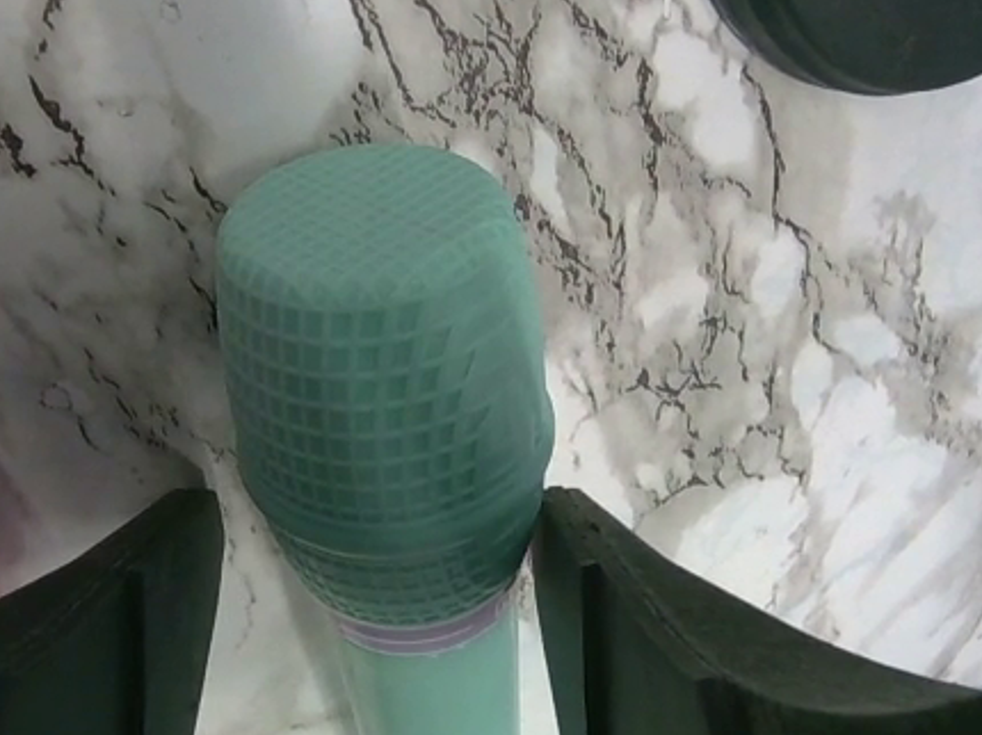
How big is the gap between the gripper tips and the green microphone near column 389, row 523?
About 37 millimetres
